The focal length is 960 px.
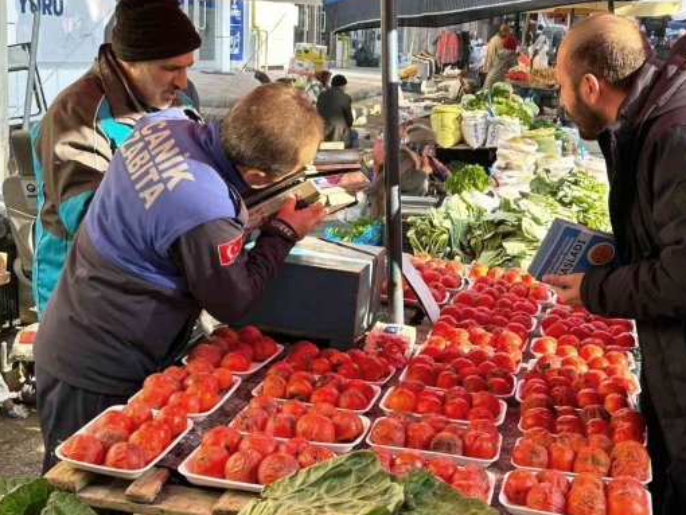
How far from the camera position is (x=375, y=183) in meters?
4.76

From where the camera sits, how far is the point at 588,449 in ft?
8.60

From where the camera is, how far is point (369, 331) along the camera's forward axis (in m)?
3.74

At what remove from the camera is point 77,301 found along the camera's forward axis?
10.4 ft

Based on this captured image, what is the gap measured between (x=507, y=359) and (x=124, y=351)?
1.36m

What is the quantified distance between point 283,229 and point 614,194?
1.10 metres

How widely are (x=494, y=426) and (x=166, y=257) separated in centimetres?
114

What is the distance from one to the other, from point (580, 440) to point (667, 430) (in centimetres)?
31

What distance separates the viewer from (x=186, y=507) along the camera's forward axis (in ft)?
8.19

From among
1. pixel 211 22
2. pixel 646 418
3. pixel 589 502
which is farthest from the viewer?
pixel 211 22

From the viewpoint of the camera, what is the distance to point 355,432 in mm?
2813

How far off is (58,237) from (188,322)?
0.93 m

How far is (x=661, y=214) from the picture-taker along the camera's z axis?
2.67m

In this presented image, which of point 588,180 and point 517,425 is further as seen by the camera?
point 588,180

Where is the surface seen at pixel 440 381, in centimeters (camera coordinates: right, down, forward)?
(33, 42, 323)

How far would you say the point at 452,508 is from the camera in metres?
1.86

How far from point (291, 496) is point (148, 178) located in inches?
57.9

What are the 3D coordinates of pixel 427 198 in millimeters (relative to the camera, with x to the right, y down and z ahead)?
(661, -465, 7510)

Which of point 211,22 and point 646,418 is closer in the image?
point 646,418

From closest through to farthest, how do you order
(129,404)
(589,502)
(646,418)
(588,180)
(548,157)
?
(589,502) < (129,404) < (646,418) < (588,180) < (548,157)

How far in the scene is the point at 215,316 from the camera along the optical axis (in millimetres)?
3132

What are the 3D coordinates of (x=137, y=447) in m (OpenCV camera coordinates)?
(-0.55, 0.51, 2.61)

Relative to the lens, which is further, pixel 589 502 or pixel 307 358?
pixel 307 358
